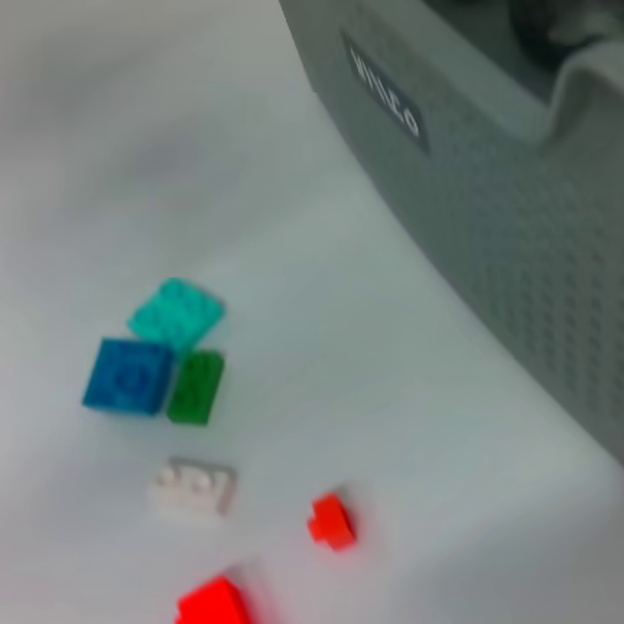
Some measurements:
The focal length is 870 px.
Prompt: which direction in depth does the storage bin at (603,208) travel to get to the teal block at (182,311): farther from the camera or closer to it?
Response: Farther

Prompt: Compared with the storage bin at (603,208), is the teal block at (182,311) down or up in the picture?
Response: Down

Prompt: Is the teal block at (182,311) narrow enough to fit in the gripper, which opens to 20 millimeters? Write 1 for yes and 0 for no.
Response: 0

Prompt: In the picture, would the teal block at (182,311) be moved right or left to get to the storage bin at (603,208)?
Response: Right

